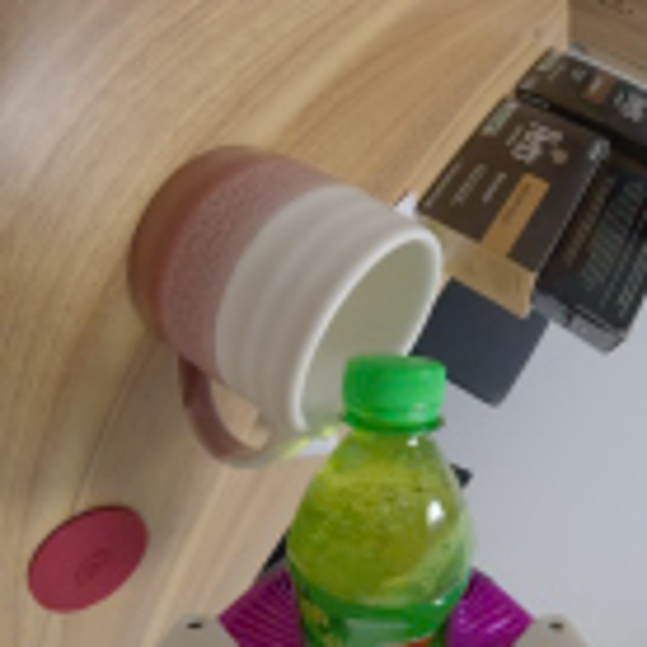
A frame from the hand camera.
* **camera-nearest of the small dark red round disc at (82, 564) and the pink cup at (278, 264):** The pink cup
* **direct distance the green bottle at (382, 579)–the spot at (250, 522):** 29 cm
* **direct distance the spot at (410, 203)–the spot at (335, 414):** 18 cm
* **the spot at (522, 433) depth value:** 131 cm
